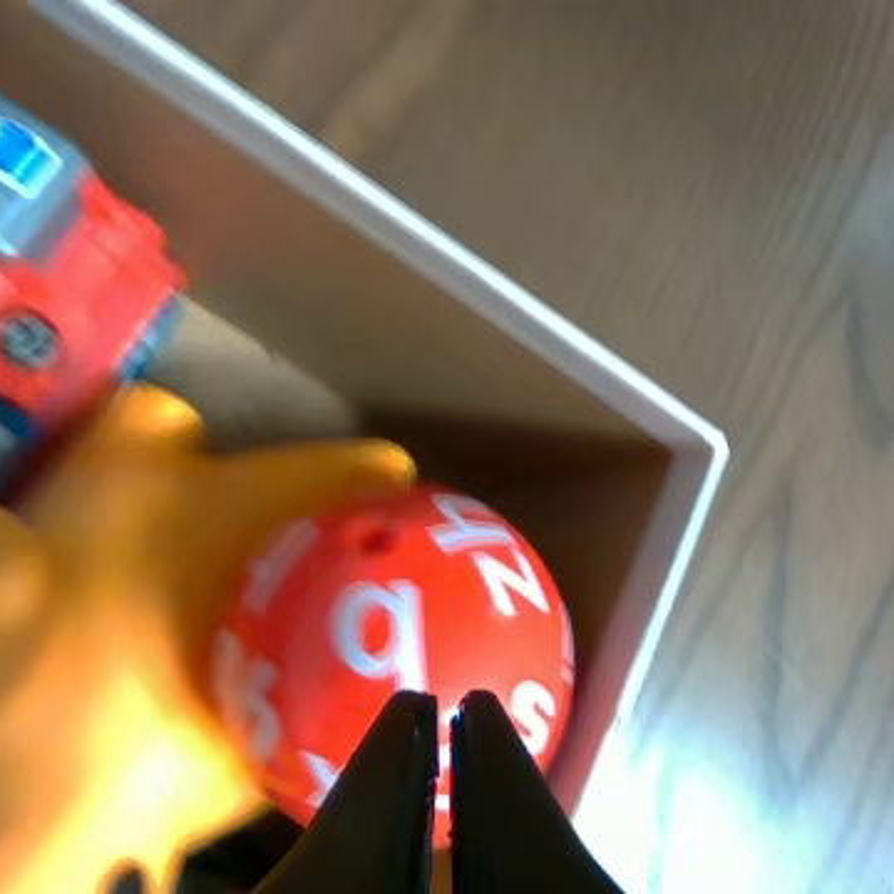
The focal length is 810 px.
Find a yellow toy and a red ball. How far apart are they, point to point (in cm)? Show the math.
Yellow toy: at (68, 778), depth ≈ 13.0 cm
Red ball: at (401, 592), depth ≈ 12.6 cm
Difference across the image ≈ 6.3 cm
Depth difference = 13.0 - 12.6 = 0.4 cm
Total distance = √(difference across the image² + depth difference²) = √(6.3² + 0.4²) = 6.3 cm
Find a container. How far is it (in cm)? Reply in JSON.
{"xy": [443, 361], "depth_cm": 17.9}
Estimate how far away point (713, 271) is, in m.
0.294
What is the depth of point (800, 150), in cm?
31.9
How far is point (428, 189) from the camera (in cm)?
25.7
